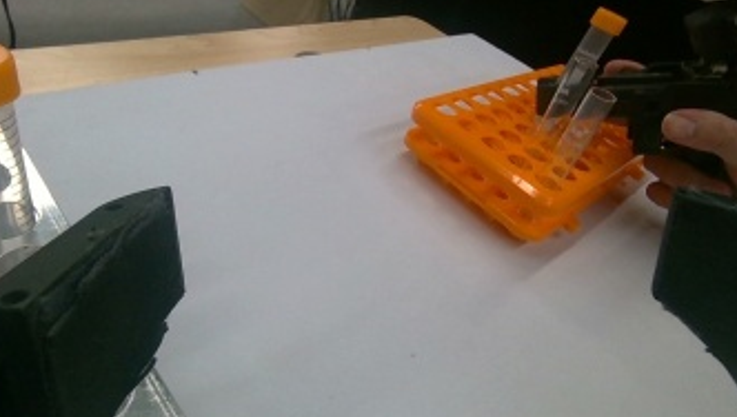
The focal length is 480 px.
Prompt: What's the as-the-crow-flies distance from the orange-capped tube near (582,56) to the orange rack near (500,151), in inches? Round it.
Response: 3 inches

Prompt: What is the Euclidean distance between the uncapped tube near (580,129) and pixel (611,320), in inches? Round it.
Response: 5 inches

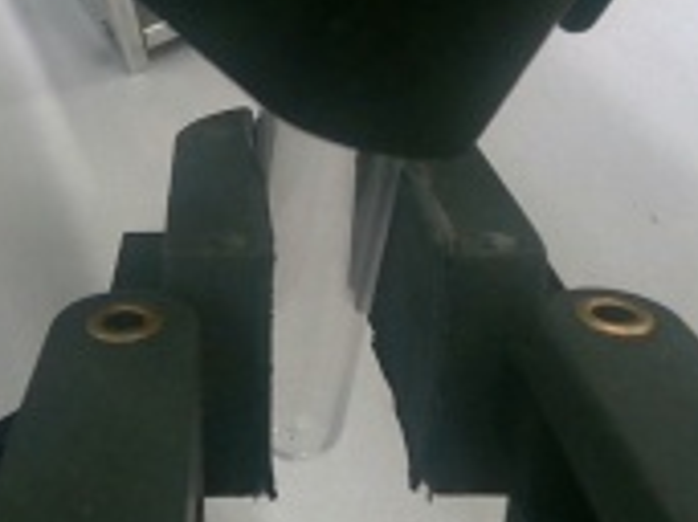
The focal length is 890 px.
Prompt: What's the as-the-crow-flies distance from pixel (263,275) to pixel (540,316), in inches? Round it.
Response: 1 inch

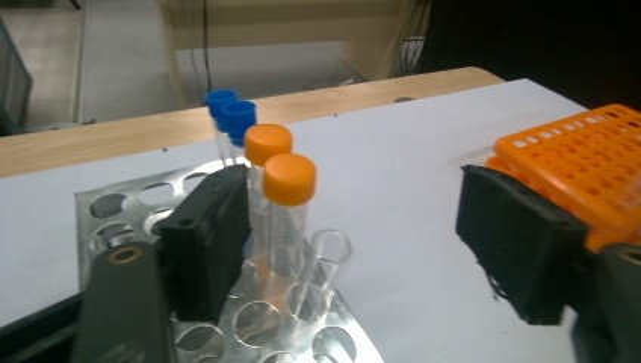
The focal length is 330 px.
Prompt: What's the as-the-crow-flies distance from pixel (436,64) to the orange-capped tubes near (283,197), in inches? Round it.
Response: 59 inches

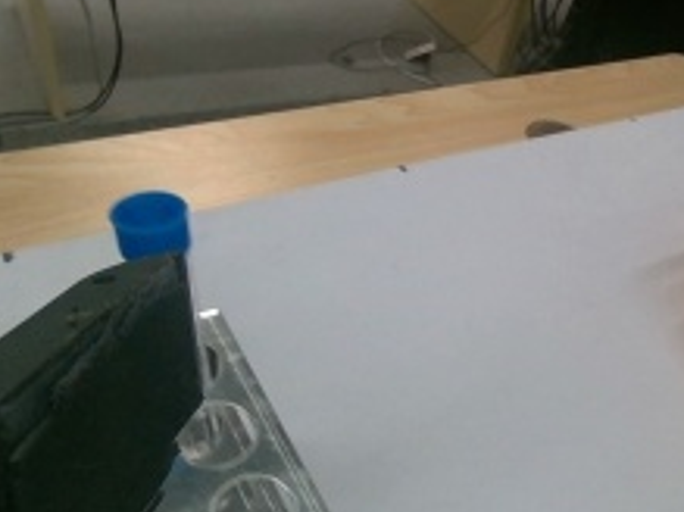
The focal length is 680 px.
Prompt: What's the as-the-crow-flies distance from pixel (566,64) to the blue-capped tube near (154,232), in inches? Round it.
Response: 60 inches

